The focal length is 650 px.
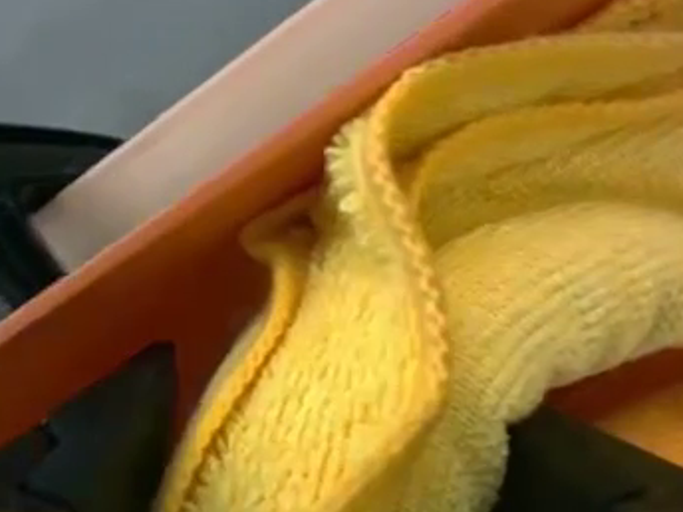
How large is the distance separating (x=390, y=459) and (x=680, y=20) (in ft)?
0.255

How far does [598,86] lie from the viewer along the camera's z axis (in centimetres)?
9.4

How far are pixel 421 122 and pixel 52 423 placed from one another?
2.27 inches

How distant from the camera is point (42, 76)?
3.341 ft

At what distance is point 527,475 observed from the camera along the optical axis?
0.240 feet

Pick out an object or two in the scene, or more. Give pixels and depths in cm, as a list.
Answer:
- yellow towel (348,471): 6.8 cm

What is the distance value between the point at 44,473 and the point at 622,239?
0.244 feet

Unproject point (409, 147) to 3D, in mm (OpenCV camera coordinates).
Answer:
(8, -14, 85)

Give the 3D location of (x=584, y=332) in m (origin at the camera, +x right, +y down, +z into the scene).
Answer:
(0.028, 0.009, 0.082)

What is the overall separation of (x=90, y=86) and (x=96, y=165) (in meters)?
0.938

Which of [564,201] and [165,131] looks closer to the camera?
[564,201]

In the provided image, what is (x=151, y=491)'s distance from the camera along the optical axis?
8.1cm

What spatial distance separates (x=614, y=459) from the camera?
71 millimetres

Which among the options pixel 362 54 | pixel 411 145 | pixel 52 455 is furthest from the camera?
pixel 362 54

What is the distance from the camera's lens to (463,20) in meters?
0.085

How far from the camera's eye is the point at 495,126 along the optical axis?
3.43 inches

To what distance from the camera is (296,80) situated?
0.155m

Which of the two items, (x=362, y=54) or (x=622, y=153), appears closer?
(x=622, y=153)
